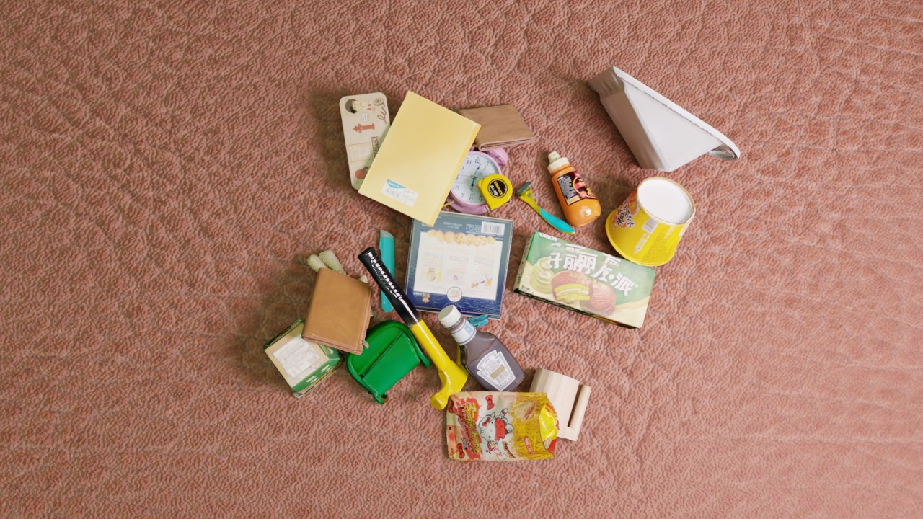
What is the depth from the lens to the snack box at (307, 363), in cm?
113.8
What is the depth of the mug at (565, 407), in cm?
118.1
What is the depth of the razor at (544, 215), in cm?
123.7
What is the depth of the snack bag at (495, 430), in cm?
113.1
